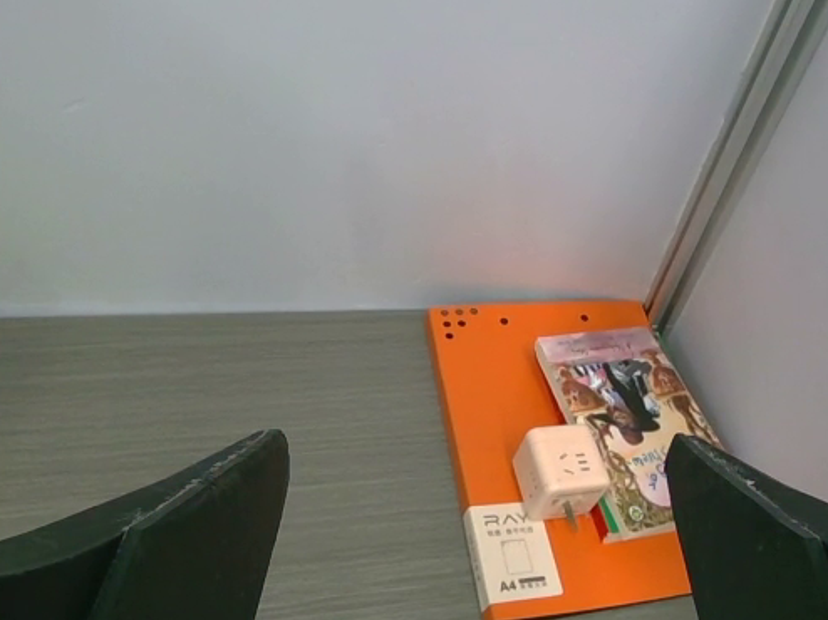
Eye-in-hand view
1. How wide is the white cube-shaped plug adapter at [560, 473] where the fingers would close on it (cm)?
Around 7.0 cm, I'd say.
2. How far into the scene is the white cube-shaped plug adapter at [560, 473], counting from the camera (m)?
0.500 m.
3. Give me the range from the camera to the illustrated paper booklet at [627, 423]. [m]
Close to 0.576 m.
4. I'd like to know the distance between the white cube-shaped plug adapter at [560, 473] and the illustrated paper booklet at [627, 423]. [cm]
They're about 10.7 cm apart.
